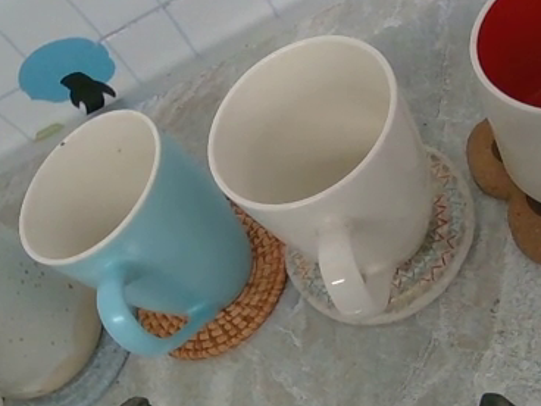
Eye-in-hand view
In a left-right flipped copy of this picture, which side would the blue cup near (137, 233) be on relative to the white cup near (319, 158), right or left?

Right

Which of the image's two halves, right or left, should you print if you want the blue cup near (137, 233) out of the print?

Right

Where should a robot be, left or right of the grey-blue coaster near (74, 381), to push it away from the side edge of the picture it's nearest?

Left

